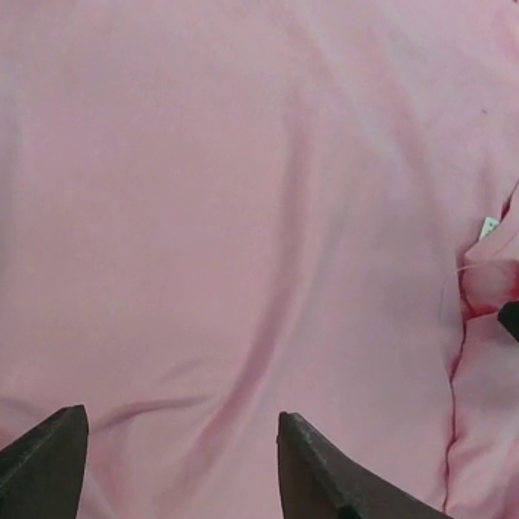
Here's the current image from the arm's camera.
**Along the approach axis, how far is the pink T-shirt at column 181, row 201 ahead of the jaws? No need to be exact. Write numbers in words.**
one hundred sixty-three millimetres

